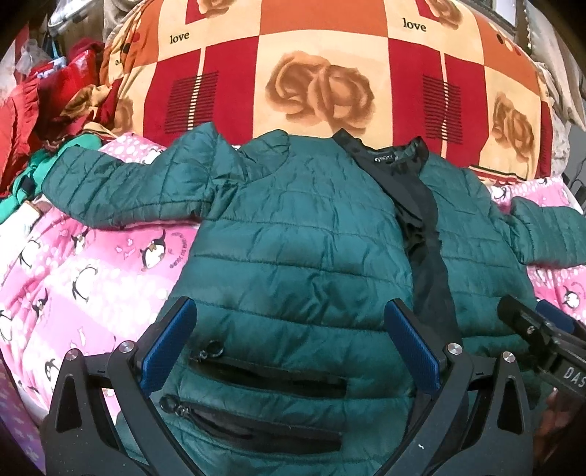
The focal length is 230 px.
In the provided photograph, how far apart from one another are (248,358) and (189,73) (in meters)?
0.525

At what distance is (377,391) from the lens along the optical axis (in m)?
0.120

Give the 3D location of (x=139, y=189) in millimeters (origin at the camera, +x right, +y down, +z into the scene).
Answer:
(-176, -59, 218)

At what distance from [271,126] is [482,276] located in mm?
400

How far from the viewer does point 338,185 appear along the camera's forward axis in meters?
0.267

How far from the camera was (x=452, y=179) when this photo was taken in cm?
30.8

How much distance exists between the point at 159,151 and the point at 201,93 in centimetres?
14.5

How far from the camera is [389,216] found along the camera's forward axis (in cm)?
23.8

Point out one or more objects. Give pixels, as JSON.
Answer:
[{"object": "pink penguin blanket", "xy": [92, 264]}]

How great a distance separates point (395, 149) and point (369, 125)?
0.064 m

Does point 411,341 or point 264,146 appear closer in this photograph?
point 411,341

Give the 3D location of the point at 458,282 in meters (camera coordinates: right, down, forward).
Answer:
(0.171, 0.042, 0.181)

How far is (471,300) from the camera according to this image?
0.541 feet

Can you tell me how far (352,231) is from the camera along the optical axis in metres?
0.217

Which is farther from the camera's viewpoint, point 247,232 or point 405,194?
point 405,194

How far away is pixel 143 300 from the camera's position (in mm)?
176

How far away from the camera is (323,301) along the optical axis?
16.7 centimetres

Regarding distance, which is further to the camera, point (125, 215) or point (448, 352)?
point (125, 215)
